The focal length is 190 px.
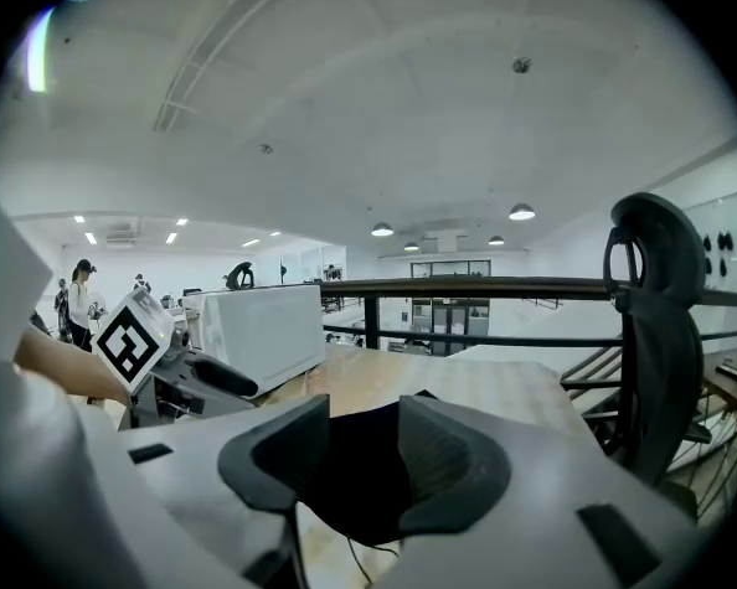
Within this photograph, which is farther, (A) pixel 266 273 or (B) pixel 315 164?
(A) pixel 266 273

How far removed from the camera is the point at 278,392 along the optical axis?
1.295 feet

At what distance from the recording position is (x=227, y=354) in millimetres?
310

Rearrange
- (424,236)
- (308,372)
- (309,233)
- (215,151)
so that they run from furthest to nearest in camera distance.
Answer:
(424,236) → (309,233) → (215,151) → (308,372)

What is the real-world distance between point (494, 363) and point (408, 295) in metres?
0.388

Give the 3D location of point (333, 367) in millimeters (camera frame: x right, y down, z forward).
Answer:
(-108, 224, 545)

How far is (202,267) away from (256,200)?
4.331 metres

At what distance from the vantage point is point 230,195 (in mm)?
2416

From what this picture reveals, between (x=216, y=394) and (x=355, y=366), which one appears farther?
(x=355, y=366)

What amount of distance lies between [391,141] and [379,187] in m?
1.317

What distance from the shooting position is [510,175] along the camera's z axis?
2985mm

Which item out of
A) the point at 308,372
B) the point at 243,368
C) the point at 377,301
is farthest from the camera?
the point at 377,301

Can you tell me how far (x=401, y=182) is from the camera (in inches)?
147.53

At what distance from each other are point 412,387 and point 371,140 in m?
3.482

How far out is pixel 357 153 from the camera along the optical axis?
285.7 centimetres

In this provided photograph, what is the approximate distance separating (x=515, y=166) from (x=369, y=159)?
281.6 centimetres

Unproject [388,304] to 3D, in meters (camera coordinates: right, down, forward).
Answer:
(0.790, 0.384, 7.206)

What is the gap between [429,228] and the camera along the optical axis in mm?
5847

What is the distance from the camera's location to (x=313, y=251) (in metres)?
6.351

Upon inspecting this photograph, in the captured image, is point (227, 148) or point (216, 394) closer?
point (216, 394)

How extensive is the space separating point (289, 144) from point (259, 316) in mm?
3361

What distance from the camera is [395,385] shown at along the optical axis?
43.9 cm

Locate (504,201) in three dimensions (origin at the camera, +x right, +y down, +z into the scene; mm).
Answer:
(3417, -2368, 3920)
